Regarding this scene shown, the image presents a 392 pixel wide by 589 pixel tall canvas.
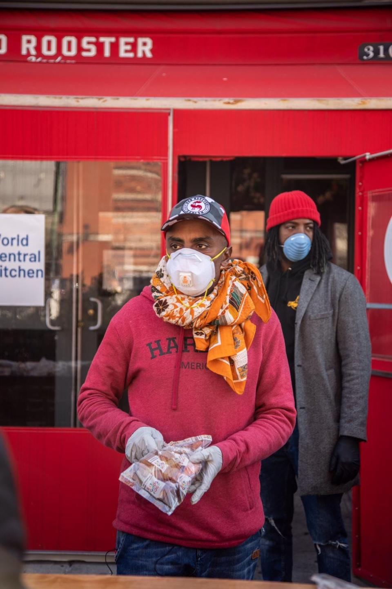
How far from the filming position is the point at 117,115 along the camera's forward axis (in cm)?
391

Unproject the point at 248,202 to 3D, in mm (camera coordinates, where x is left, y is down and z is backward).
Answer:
(-494, -869, -5961)

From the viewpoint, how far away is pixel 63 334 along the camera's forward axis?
398 centimetres

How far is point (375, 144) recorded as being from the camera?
3928 mm

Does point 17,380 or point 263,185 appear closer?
point 17,380

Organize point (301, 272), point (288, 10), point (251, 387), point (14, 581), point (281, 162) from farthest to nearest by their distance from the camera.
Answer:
point (281, 162), point (288, 10), point (301, 272), point (251, 387), point (14, 581)

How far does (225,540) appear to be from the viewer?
1899 millimetres

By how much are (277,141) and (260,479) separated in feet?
6.67

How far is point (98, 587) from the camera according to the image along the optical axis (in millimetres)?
1444

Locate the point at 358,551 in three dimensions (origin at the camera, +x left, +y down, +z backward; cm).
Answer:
(-99, 156, -384)

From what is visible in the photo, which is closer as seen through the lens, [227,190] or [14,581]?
[14,581]

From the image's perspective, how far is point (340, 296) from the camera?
9.88ft

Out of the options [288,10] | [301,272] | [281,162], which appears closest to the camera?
[301,272]

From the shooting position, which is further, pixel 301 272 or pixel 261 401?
pixel 301 272

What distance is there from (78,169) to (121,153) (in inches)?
11.3

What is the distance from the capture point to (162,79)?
154 inches

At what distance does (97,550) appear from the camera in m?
3.91

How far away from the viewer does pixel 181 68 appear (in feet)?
12.8

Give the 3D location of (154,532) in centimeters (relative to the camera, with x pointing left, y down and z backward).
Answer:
(12, 71, -189)

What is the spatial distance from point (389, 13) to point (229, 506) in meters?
3.24

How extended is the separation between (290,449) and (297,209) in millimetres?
1191

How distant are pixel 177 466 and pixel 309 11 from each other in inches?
126

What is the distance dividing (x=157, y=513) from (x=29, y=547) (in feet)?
7.96
